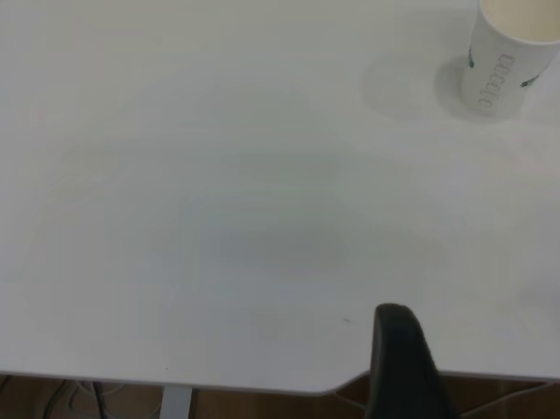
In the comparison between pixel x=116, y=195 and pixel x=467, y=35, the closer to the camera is pixel x=116, y=195.
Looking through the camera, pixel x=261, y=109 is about 0.563 m away.
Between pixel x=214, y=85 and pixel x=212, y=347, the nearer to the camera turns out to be pixel x=212, y=347.
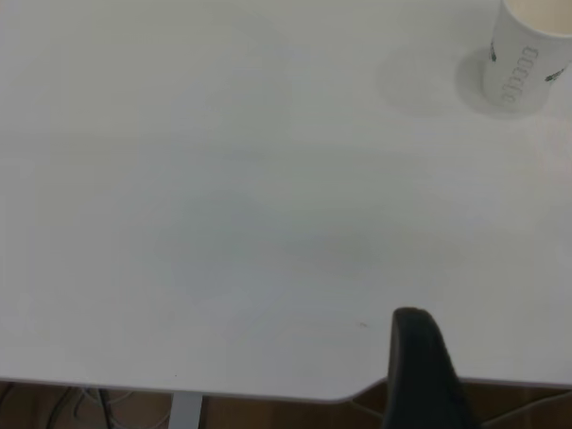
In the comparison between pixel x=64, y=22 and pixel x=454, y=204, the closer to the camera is pixel x=454, y=204.
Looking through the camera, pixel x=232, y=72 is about 0.581 m away.
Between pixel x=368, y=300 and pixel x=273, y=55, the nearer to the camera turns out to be pixel x=368, y=300.
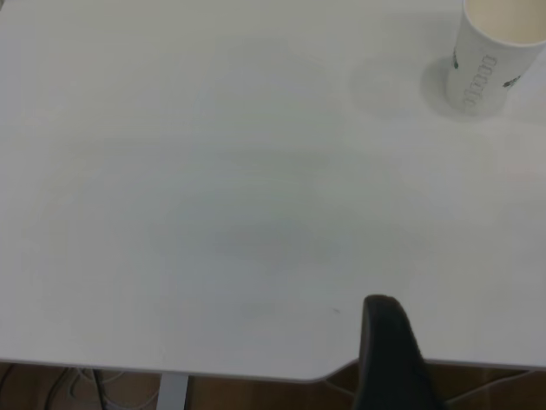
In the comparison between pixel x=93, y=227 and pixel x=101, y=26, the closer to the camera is pixel x=93, y=227.
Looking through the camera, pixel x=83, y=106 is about 0.566 m away.
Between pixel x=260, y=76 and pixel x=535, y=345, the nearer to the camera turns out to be pixel x=535, y=345.
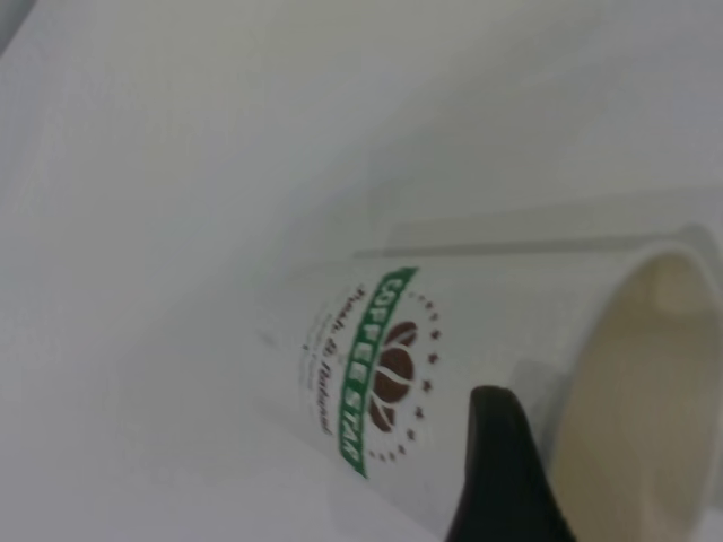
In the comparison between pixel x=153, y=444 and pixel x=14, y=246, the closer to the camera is pixel x=153, y=444.
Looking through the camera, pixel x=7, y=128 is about 0.378 m away.
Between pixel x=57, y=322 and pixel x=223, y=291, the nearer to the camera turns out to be pixel x=223, y=291.
